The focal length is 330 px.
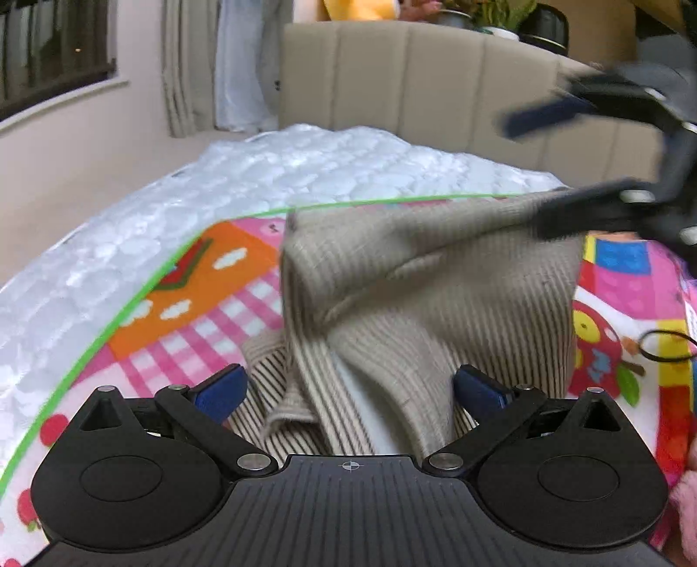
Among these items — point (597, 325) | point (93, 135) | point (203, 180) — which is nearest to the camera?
point (597, 325)

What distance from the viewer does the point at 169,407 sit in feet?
0.25

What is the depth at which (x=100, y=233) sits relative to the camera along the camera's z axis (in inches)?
14.23

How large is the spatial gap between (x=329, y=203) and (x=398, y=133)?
45.5 cm

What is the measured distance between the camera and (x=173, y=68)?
1.08 metres

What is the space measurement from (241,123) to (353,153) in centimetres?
102.5

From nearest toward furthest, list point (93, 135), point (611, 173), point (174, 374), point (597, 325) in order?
point (174, 374), point (597, 325), point (611, 173), point (93, 135)

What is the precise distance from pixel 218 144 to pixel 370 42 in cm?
46.2

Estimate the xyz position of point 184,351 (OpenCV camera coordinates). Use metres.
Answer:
(-0.126, 0.049, 0.225)

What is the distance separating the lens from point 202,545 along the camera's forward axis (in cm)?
3.6

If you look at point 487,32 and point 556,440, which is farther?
point 487,32

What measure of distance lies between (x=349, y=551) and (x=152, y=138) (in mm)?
1687

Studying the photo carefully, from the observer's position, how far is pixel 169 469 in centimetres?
5.3

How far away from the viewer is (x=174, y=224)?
1.254 ft

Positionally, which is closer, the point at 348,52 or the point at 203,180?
the point at 203,180

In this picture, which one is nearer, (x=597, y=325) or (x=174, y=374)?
(x=174, y=374)

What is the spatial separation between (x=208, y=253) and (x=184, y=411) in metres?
0.27

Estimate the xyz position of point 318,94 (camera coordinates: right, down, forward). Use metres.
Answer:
(-0.085, -0.531, 0.785)

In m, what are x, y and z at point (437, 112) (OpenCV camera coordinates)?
(0.218, -0.432, 0.704)

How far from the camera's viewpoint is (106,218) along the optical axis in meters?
0.40

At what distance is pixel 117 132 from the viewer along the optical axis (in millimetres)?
1038

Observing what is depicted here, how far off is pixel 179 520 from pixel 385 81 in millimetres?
879

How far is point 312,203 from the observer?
1.442 feet
